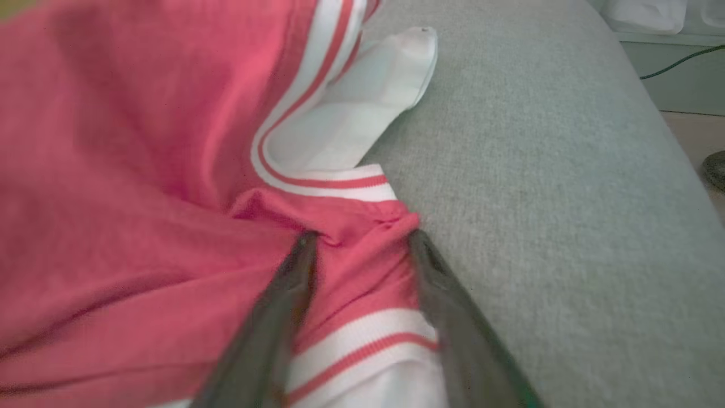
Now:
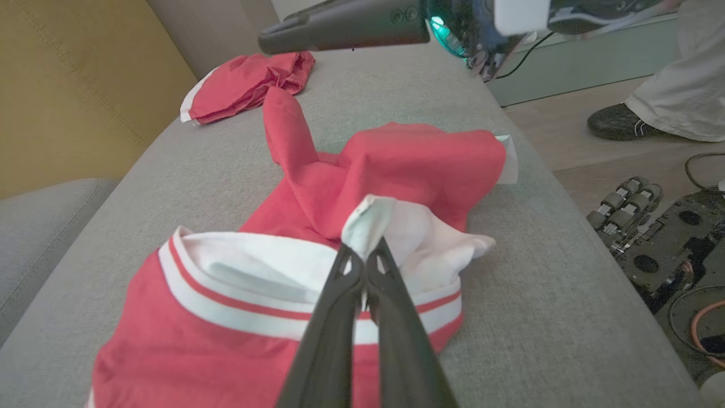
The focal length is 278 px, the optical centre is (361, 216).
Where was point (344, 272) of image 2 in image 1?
moved
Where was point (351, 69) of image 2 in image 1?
out of view
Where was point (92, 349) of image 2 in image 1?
out of view
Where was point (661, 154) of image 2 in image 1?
out of view
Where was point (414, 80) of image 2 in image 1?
[543, 18]
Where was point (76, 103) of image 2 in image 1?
out of view
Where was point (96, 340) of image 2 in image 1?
out of view
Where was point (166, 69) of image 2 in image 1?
out of view
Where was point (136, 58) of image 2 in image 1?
out of view
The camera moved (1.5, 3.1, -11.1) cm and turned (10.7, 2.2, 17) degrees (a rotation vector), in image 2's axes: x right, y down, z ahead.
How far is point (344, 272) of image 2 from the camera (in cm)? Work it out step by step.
In image 1: it moved, so can't triangulate
Depth by eye ≈ 8.5 cm
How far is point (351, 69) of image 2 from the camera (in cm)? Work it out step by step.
In image 1: out of view, so can't triangulate
Depth by eye ≈ 37.5 cm
